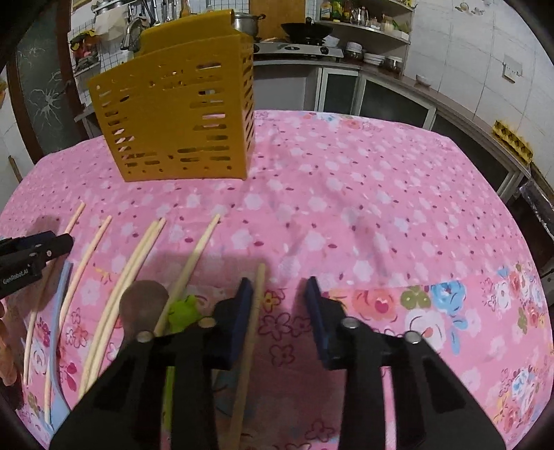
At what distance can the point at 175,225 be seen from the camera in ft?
0.511

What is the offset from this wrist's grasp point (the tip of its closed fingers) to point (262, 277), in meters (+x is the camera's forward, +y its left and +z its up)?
(0.002, 0.011, 0.005)

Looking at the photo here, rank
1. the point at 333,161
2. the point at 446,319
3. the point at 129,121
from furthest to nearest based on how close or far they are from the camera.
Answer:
the point at 333,161
the point at 129,121
the point at 446,319

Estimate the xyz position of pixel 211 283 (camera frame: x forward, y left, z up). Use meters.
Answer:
(0.127, 0.042, -0.035)

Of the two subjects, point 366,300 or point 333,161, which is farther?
point 333,161

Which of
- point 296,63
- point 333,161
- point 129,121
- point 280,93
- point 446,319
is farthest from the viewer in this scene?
point 280,93

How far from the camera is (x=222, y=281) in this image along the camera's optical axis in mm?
129

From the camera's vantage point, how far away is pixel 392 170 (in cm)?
21.3

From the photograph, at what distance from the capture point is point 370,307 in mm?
118

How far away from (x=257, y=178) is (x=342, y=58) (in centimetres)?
141.1

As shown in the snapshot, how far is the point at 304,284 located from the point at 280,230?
0.044m

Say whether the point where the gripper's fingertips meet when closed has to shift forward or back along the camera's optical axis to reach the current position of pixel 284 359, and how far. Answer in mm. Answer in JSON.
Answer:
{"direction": "back", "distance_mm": 29}

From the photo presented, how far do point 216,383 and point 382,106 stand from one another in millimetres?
1353

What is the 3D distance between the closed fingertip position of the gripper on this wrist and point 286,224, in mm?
49

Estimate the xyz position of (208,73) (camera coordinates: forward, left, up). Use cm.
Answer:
(11.9, 5.0, 11.1)

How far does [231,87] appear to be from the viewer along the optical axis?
13.0cm

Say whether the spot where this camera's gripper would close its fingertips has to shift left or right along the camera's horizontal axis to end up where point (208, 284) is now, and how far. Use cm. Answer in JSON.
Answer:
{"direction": "left", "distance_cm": 4.5}

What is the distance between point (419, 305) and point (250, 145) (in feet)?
0.667

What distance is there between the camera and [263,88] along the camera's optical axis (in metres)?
0.921

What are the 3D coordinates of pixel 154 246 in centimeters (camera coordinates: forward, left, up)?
(14.3, 9.3, -1.4)

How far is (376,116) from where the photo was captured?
1069mm

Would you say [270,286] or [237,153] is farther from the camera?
[237,153]

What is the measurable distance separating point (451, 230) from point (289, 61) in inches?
40.19

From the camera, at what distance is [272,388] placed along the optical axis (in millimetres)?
89

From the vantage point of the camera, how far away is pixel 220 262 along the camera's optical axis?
0.450 feet

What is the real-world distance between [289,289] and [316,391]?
65 millimetres

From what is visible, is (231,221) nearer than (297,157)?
Yes
